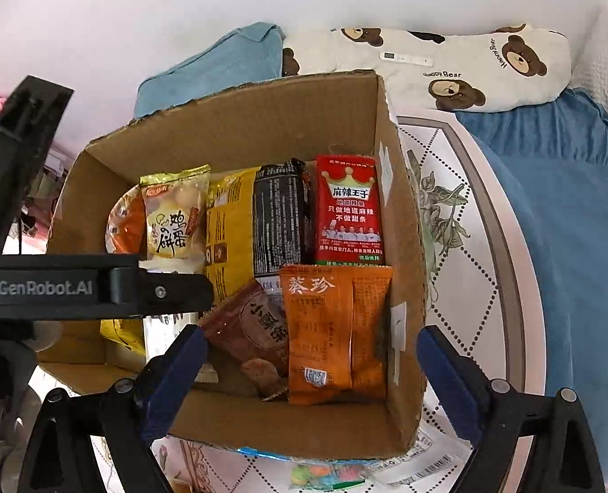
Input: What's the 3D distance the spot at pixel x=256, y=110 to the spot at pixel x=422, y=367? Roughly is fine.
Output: about 9 inches
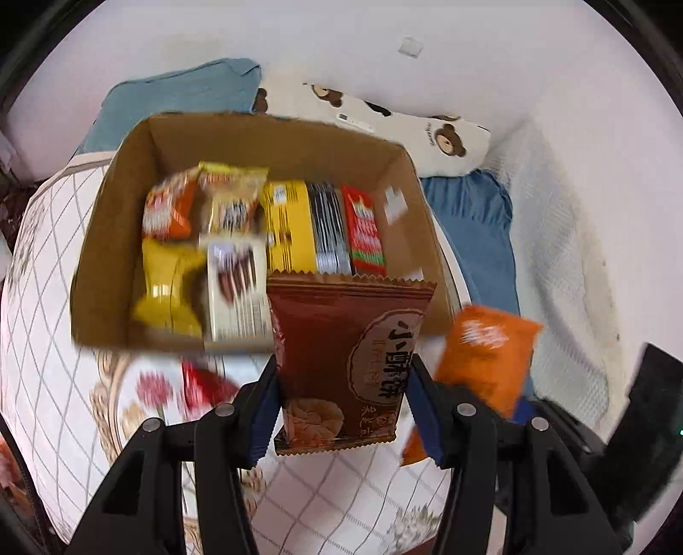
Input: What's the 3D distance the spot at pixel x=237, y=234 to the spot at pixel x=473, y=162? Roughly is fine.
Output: about 44 inches
